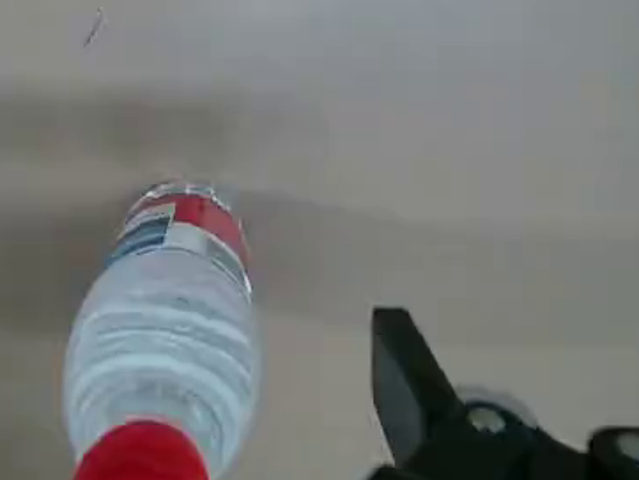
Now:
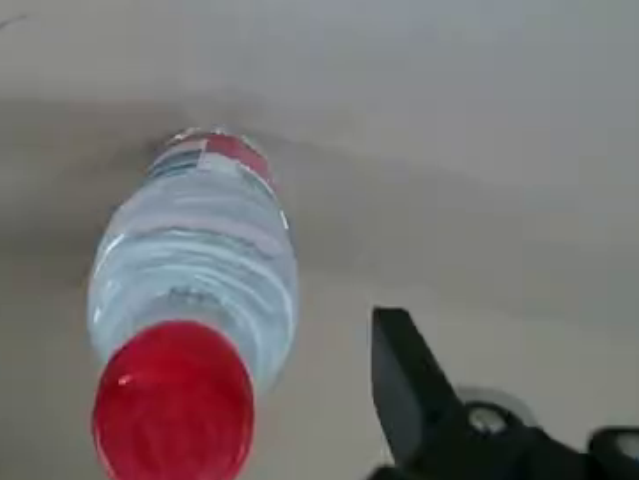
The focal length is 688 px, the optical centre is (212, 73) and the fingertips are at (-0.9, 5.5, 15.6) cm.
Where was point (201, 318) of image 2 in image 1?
[163, 416]
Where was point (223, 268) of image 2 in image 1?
[187, 358]
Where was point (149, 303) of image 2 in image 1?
[118, 393]
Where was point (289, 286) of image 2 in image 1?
[249, 367]
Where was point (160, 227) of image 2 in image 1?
[128, 319]
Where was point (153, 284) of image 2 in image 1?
[122, 371]
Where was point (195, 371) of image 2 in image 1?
[155, 476]
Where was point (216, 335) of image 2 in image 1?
[176, 434]
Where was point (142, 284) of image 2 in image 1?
[112, 371]
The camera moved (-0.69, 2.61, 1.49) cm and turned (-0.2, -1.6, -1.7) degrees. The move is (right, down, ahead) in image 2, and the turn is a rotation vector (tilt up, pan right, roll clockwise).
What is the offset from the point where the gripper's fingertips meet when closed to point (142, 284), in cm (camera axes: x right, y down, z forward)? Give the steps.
Same point in image 1: (112, 371)
Lens distortion: small
With the camera's turn undone = (112, 371) rotated by (0.2, 1.6, 1.7) degrees = (123, 364)
Parallax in y = 364 − 284 = 80 px
Pixels from centre = 364 − 73 = 291 px
Depth = (focal length × move down − pixels from centre × move ahead) / parallax = (688 × 2.61 − 291 × 1.49) / 80 = (1795.68 − 433.59) / 80 = 1362.09 / 80 = 17.0 cm
Right of the camera = (x − centre x) × depth / focal length = (142 − 212) × 17.0 / 688 = -1.7 cm
Down from the camera = (y − centre y) × depth / focal length = (284 − 73) × 17.0 / 688 = 5.2 cm
From the fingertips = (right, down, depth) − fingertips = (-1.7, 5.2, 17.0) − (-0.9, 5.5, 15.6) = (-0.8, -0.3, 1.4) cm
Would the fingertips close on that exact spot? no
